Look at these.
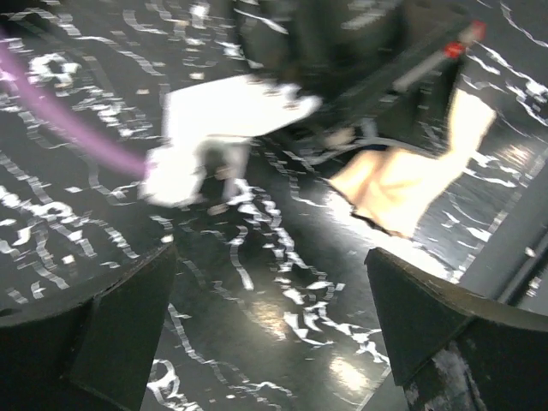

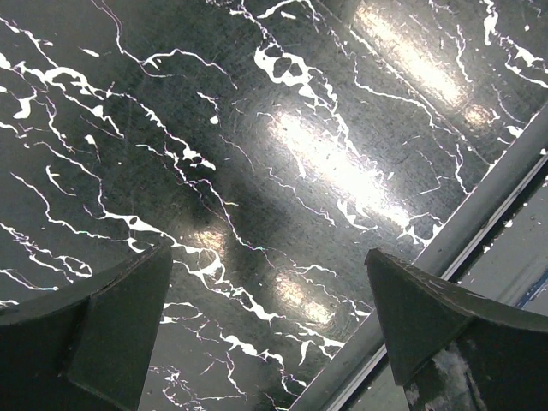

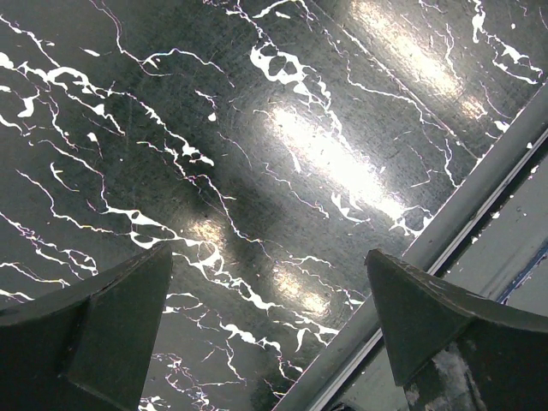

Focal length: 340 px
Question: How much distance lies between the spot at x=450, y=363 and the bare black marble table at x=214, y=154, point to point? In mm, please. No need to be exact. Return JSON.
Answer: {"estimate_mm": 215}

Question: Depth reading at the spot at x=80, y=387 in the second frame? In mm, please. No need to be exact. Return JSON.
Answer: {"estimate_mm": 79}

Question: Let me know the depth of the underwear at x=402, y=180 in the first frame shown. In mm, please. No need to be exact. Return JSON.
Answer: {"estimate_mm": 220}

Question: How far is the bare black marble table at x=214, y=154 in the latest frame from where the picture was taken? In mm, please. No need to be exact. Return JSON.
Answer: {"estimate_mm": 258}

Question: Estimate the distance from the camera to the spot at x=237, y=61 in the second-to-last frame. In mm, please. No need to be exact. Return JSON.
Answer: {"estimate_mm": 239}

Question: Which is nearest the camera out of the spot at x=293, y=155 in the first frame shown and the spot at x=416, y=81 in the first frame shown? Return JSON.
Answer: {"estimate": "spot at x=416, y=81 in the first frame shown"}

